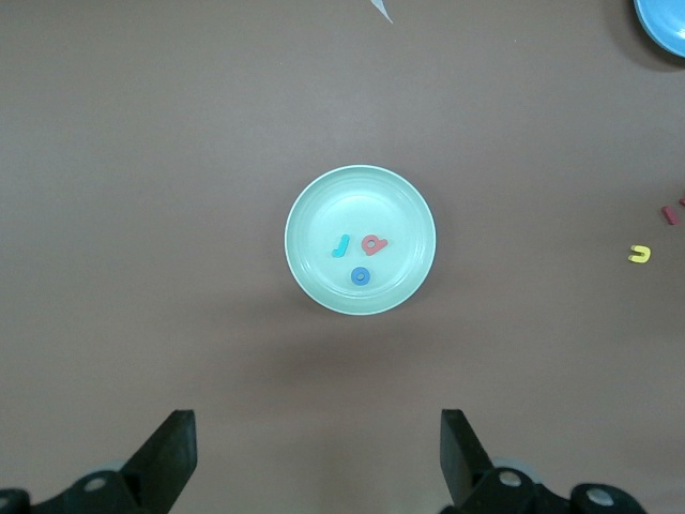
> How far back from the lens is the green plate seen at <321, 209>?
Maybe 55.3 cm.
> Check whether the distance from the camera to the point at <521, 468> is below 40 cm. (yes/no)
No
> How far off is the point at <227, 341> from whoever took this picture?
Looks like 58.6 cm.
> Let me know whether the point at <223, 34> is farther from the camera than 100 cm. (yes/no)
No
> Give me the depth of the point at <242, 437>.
Maybe 61.0 cm.
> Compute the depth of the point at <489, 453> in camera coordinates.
Estimated at 62.0 cm.
